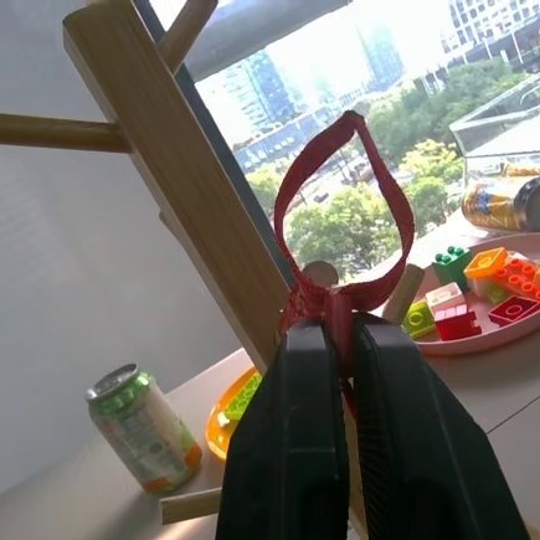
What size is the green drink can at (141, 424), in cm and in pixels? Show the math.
True size ≈ 12.2 cm
Edge pixels: (106, 375), (182, 482)
Apparent size = √((182 - 106)² + (482 - 375)²) = 131 px
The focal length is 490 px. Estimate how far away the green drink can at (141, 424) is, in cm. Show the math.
Distance = focal length · true size / apparent size = 490 · 12.2 / 131 = 45.6 cm
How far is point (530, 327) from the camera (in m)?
0.415
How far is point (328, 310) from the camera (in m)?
0.098
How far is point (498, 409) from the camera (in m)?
0.352
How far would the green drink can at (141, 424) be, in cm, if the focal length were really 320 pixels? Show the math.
Distance = focal length · true size / apparent size = 320 · 12.2 / 131 = 29.8 cm
